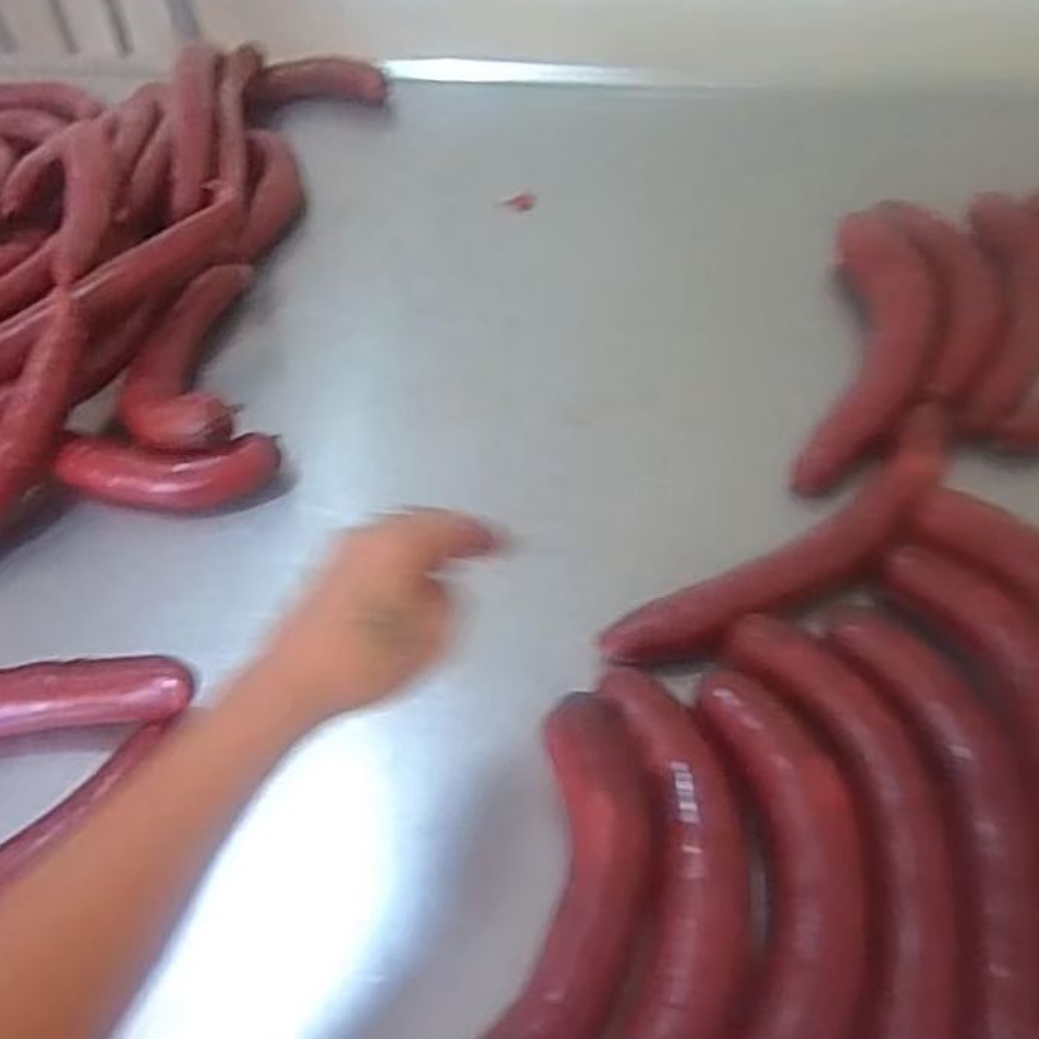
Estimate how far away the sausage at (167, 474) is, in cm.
68.5
